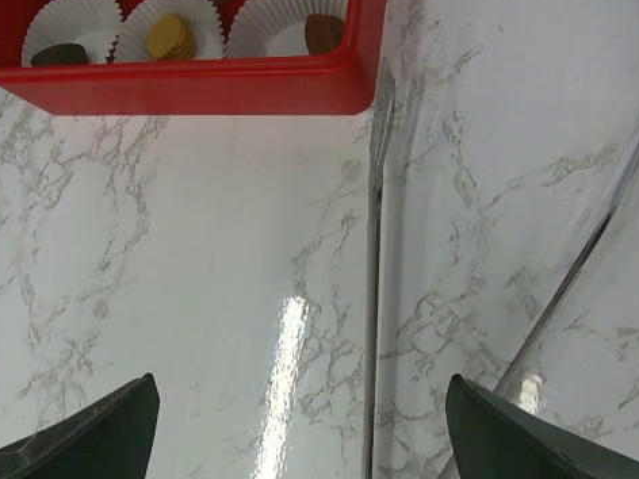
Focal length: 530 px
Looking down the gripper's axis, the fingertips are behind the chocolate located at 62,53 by twenty-nine centimetres.
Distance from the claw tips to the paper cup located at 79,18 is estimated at thirty-five centimetres.
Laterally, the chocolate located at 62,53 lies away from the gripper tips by sixteen centimetres left.
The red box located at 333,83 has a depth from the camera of twenty-eight centimetres.
